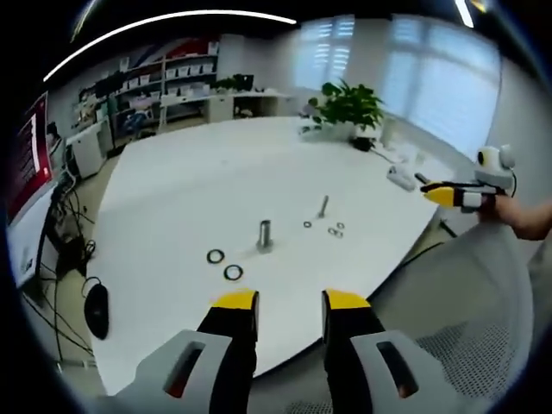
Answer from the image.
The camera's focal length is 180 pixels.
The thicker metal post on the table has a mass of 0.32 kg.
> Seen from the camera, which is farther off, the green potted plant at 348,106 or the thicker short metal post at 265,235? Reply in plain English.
When the green potted plant at 348,106 and the thicker short metal post at 265,235 are compared by camera distance, the farther is the green potted plant.
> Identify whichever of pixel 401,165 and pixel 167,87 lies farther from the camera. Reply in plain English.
Looking at pixel 401,165 and pixel 167,87, the one further back is pixel 167,87.
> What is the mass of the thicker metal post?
0.32 kg
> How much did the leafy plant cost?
I can't tell the plant's price from a photo.
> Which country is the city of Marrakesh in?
Marrakesh is in Morocco.
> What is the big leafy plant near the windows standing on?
The white table
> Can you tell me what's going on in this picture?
A gripper with yellow-tipped fingers is held over a large white table with small metal posts and rings on it, in a room with shelves, plants and bright windows.
